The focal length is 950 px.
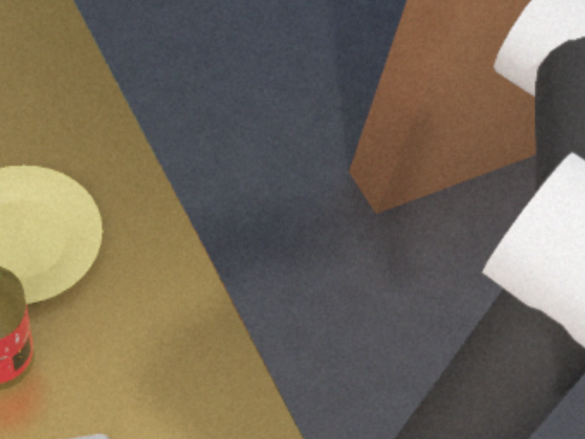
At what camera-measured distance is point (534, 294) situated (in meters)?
0.463

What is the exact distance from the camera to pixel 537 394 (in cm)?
49.4

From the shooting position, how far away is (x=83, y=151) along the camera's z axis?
0.986 m

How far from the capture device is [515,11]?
5.554ft

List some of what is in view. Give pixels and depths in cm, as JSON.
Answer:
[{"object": "plate", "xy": [23, 227], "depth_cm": 92.1}]

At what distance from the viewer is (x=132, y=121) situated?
3.337 ft
